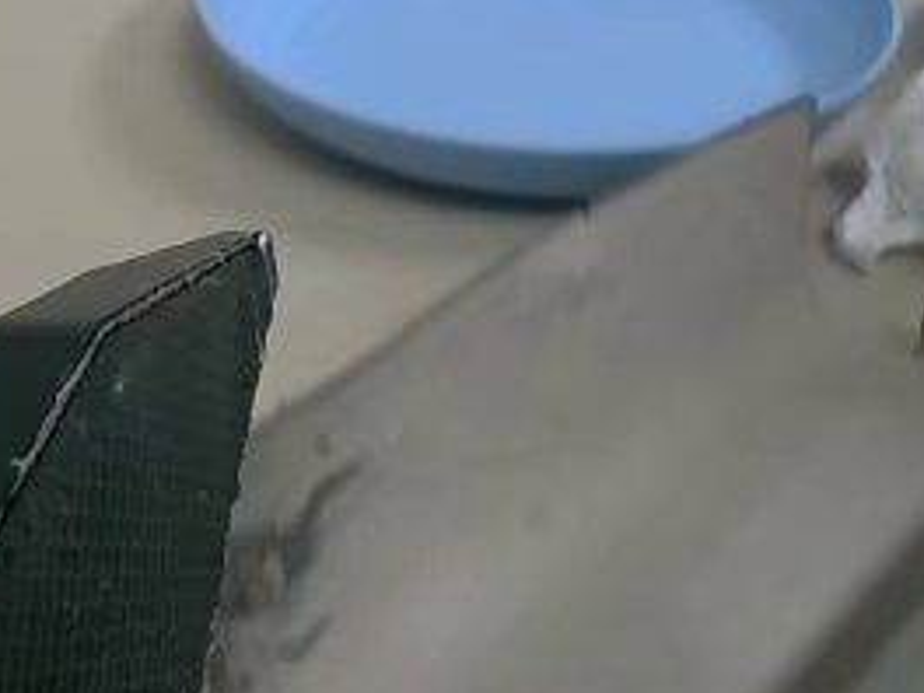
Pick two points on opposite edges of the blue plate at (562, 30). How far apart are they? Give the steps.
True size ≈ 18.1 cm
Endpoints: (199, 15), (895, 44)
Apparent size = √((895 - 199)² + (44 - 15)²) = 697 px
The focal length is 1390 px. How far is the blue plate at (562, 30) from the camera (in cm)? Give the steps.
Depth = focal length · true size / apparent size = 1390 · 18.1 / 697 = 36.1 cm
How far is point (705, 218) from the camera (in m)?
0.264
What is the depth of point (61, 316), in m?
0.078
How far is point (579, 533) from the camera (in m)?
0.243
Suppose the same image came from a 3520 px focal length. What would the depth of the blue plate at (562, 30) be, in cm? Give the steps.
Depth = focal length · true size / apparent size = 3520 · 18.1 / 697 = 91.4 cm
